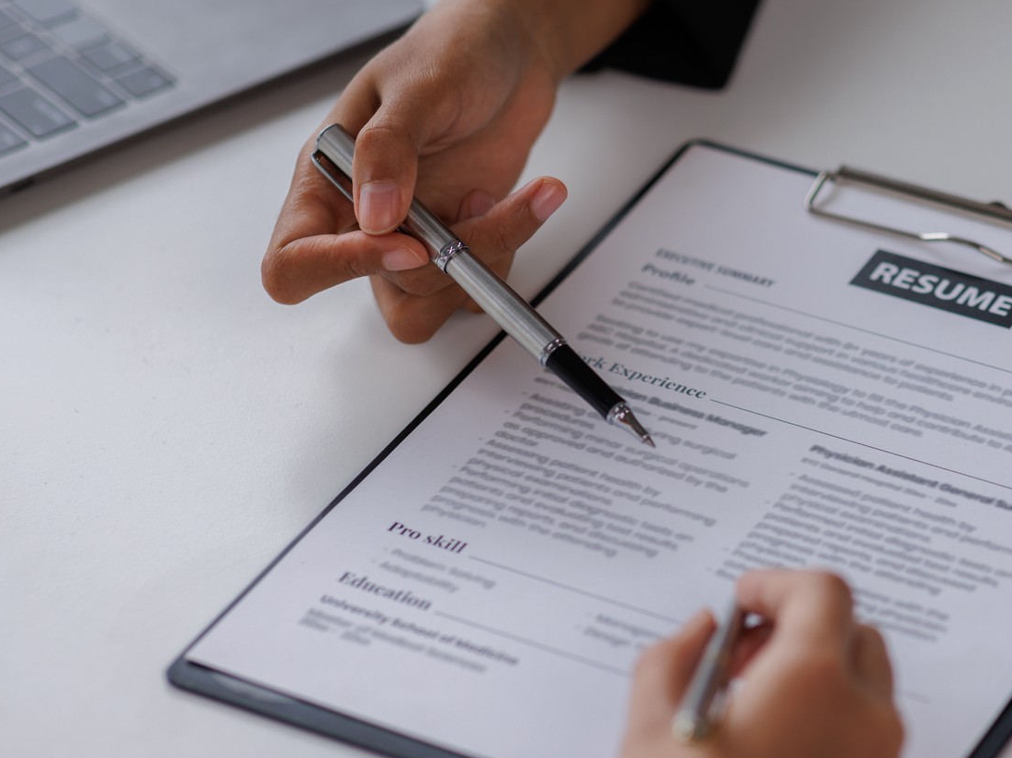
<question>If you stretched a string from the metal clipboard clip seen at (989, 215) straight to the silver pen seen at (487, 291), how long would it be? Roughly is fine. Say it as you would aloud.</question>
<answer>Eighteen centimetres.</answer>
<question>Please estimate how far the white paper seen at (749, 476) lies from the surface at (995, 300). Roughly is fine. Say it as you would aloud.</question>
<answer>Eleven centimetres.</answer>
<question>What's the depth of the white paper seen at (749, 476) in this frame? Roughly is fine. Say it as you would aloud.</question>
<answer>Seventy centimetres.</answer>
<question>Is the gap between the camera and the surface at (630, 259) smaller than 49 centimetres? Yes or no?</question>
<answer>No.</answer>
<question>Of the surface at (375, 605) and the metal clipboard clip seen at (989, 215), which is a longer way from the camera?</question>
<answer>The metal clipboard clip seen at (989, 215).</answer>
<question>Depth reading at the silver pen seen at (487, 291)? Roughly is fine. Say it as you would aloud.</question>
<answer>Seventy-three centimetres.</answer>
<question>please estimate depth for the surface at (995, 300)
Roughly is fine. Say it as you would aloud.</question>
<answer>Seventy-six centimetres.</answer>
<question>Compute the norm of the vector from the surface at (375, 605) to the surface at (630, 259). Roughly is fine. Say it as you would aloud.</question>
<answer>Seventeen centimetres.</answer>
